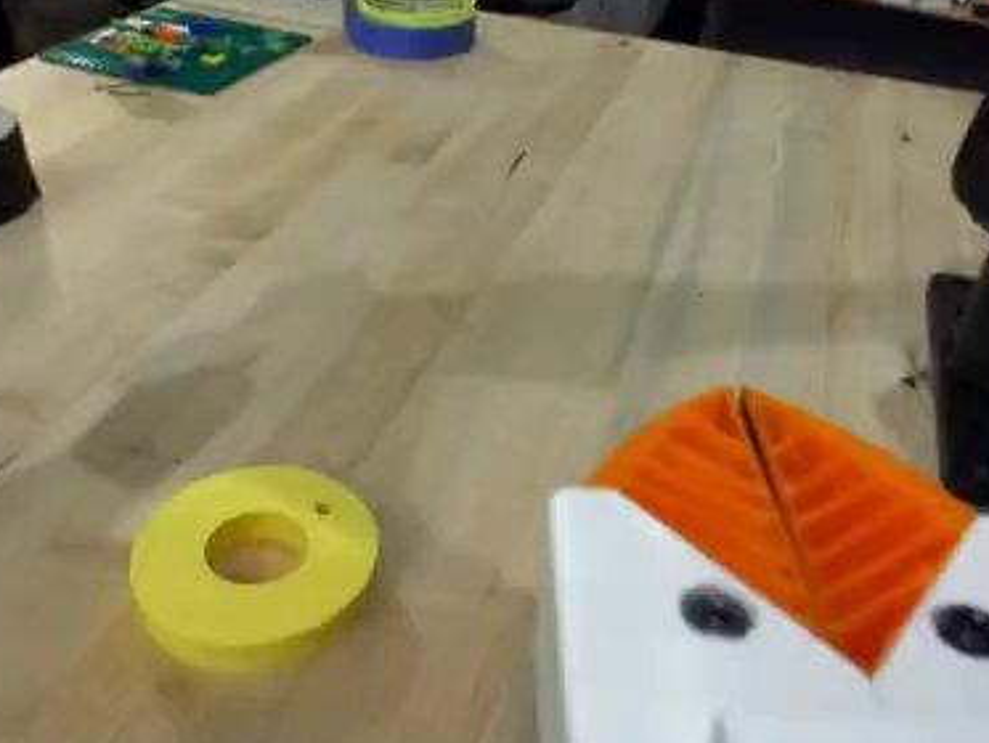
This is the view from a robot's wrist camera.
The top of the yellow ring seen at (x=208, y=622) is 16 mm above the tabletop.
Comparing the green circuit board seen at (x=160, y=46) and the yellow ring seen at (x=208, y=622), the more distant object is the green circuit board.
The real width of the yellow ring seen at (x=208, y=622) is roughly 85 mm.
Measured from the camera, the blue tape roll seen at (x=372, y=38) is 854 mm away.
